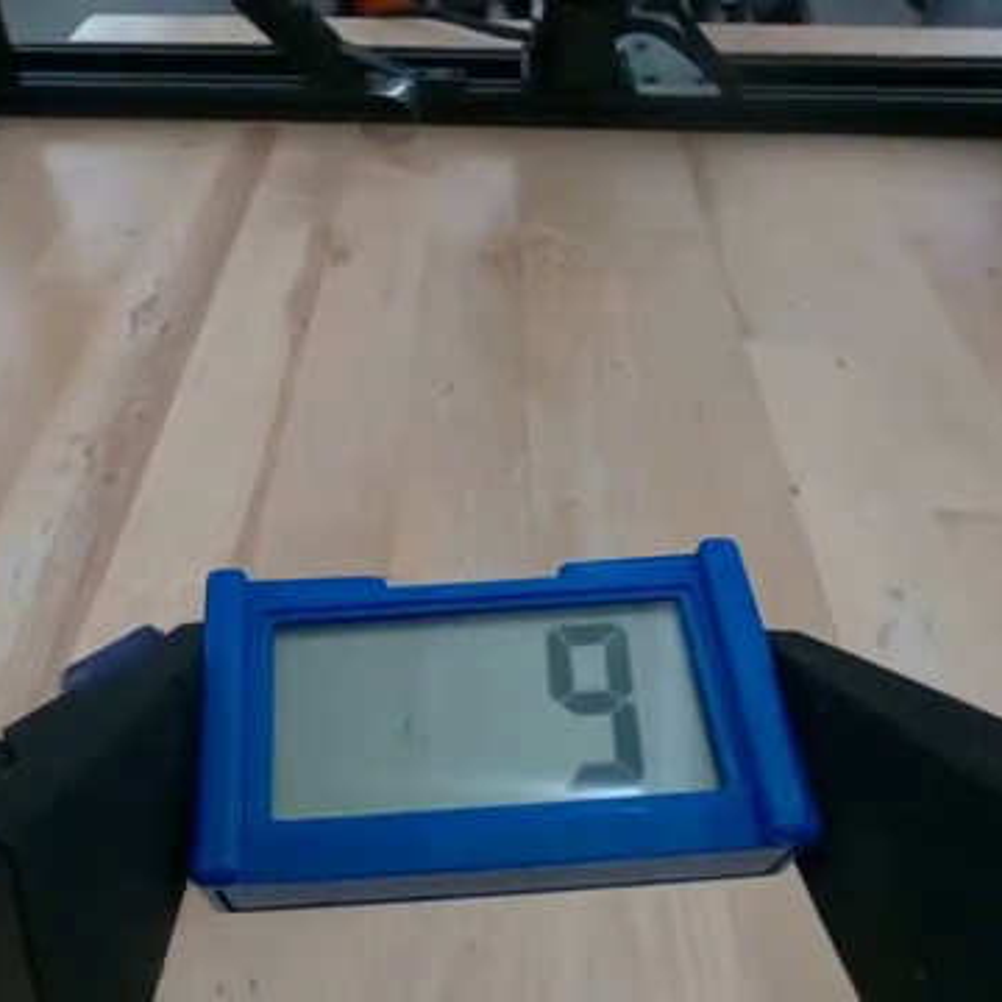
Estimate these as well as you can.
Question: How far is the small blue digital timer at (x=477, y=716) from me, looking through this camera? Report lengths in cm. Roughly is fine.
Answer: 9 centimeters.

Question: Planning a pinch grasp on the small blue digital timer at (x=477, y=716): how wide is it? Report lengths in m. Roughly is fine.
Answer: 0.03 meters.

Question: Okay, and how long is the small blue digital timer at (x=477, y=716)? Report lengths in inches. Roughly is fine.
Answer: 2 inches.

